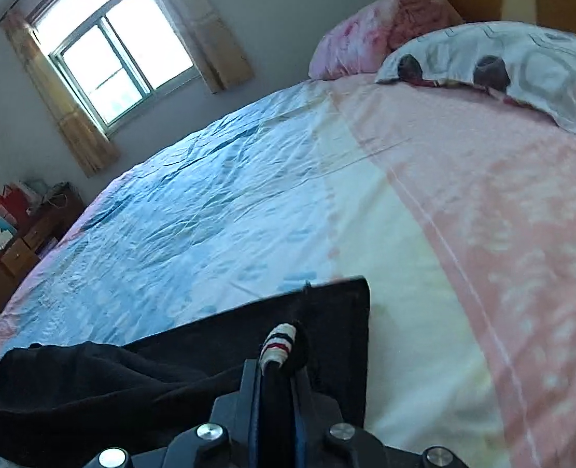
> Which object lies further away from the lens, pixel x=208, y=184 or pixel x=257, y=184?
1: pixel x=257, y=184 2: pixel x=208, y=184
2
> From the camera, how far is pixel x=143, y=230?
1: 172 mm 2: 329 mm 3: 629 mm
3
> Which is further off, pixel x=55, y=125 or pixel x=487, y=308?
1: pixel x=55, y=125 2: pixel x=487, y=308
1
> Is pixel x=376, y=132 more than 200 mm from where the picture was taken?
1: No 2: Yes
2
> What's the depth to pixel x=39, y=116?
1: 2061 mm 2: 4191 mm 3: 1013 mm 4: 8524 mm
1
> How far off is pixel x=376, y=132 from pixel x=257, y=184?
1: 220 mm 2: 401 mm
1
